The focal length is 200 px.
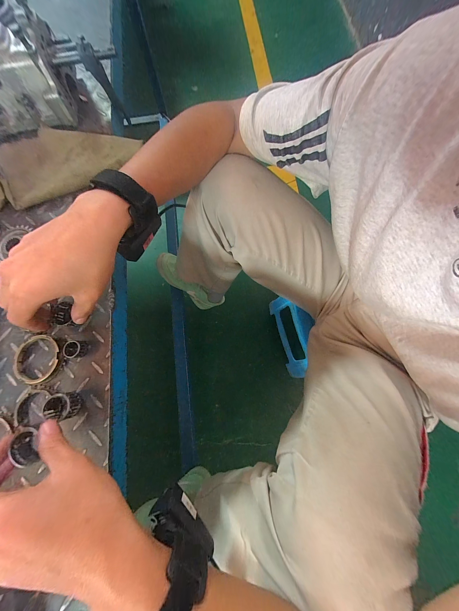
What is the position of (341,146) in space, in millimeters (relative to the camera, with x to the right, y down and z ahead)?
(124, -176, 226)

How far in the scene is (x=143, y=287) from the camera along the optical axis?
867 millimetres

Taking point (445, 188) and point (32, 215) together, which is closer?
point (445, 188)

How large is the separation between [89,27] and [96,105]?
0.204 m

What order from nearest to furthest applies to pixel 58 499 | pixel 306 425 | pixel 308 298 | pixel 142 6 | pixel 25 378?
pixel 58 499
pixel 25 378
pixel 306 425
pixel 308 298
pixel 142 6

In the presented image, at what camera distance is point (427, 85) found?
16.1 centimetres

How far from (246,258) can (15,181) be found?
15.65 inches

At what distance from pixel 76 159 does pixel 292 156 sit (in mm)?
328

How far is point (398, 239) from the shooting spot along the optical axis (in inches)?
8.93

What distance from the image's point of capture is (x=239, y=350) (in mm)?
967

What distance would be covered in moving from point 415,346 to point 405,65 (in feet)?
0.973

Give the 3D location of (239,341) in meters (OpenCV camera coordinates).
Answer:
(0.048, 0.170, 0.977)

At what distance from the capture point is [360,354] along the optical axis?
1.333ft

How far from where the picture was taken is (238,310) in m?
0.972

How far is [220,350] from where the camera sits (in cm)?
96.3

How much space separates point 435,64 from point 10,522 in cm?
44.5

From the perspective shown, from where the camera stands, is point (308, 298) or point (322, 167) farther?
point (308, 298)

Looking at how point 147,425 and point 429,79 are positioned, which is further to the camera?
point 147,425

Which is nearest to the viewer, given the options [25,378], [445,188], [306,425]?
[445,188]

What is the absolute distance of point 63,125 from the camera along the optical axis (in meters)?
0.350

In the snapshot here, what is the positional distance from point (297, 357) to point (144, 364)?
638 millimetres

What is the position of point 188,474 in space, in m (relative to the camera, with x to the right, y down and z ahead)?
(-0.115, 0.471, 0.570)

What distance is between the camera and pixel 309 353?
1.680ft
